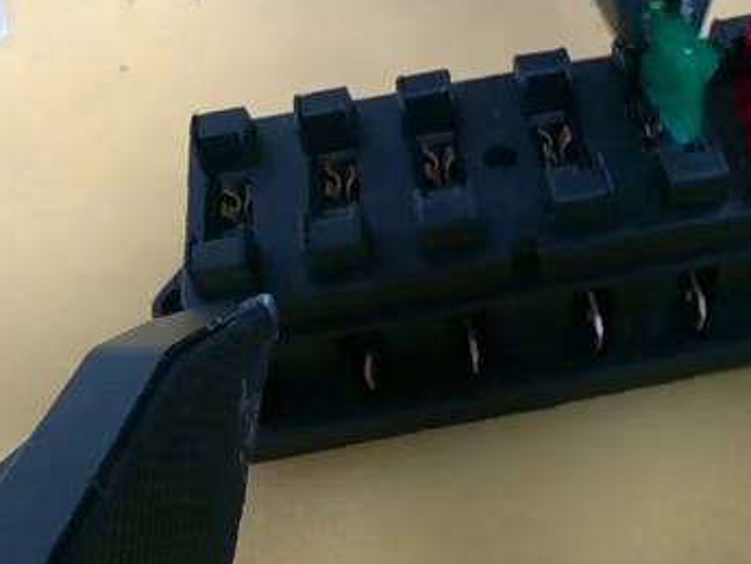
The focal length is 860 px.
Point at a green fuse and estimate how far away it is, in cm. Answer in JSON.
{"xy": [675, 75], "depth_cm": 10.7}
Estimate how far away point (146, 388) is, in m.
0.069
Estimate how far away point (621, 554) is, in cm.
11.0
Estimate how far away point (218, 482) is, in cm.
8.2
